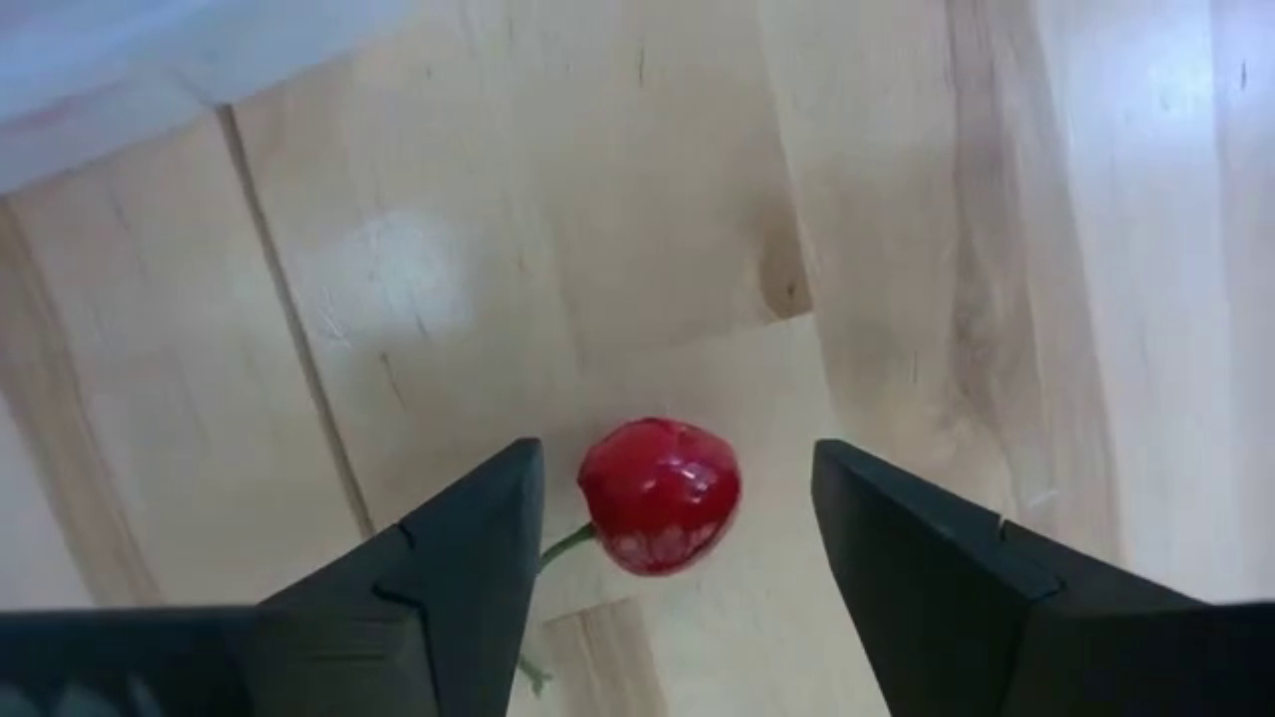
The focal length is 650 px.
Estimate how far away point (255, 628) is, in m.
0.034
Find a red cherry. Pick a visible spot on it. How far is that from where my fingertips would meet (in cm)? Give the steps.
Where the fingertips would meet: pixel (698, 466), depth ~ 10.9 cm
Red cherry: pixel (662, 494), depth ~ 10.4 cm
Forward = object depth - fingertip depth = 10.4 - 10.9 = -0.5 cm
Right of the fingertips ~ -0.6 cm
Down from the fingertips ~ 0.4 cm
Distance = sqrt(forward**2 + right**2 + down**2) = sqrt((-0.5)**2 + (-0.6)**2 + 0.4**2) = 0.9 cm
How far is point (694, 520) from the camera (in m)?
0.105
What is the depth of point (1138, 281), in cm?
12.8
